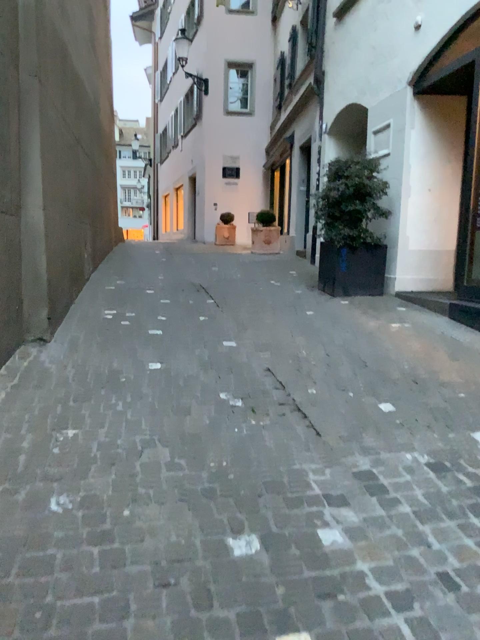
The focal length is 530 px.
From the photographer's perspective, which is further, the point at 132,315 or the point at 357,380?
the point at 132,315

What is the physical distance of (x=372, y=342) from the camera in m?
4.29

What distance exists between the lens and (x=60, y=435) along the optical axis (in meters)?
2.50

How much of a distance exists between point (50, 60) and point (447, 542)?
412cm

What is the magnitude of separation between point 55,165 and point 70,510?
3121 millimetres

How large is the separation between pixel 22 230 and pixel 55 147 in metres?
1.00

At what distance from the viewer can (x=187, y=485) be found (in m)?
2.17

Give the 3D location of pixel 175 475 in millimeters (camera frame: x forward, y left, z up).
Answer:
(2238, 271, -685)

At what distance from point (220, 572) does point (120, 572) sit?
0.32 m

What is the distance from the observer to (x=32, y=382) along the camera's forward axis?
313 centimetres

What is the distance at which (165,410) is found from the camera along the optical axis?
2.89 metres

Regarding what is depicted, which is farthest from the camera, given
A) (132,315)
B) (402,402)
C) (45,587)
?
(132,315)

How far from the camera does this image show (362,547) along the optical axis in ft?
6.17

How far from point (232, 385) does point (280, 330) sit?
4.65ft

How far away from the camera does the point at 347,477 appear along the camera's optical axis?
2.33 m

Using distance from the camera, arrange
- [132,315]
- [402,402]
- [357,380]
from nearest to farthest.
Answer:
[402,402]
[357,380]
[132,315]

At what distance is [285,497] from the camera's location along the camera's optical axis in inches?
84.6

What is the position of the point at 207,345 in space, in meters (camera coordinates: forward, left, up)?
(4.14, 0.25, -0.25)

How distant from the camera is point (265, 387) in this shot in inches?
132

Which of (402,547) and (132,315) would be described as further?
(132,315)

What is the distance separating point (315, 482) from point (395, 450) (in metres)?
0.53

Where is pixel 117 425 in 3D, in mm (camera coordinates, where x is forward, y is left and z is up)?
(2646, 607, -560)
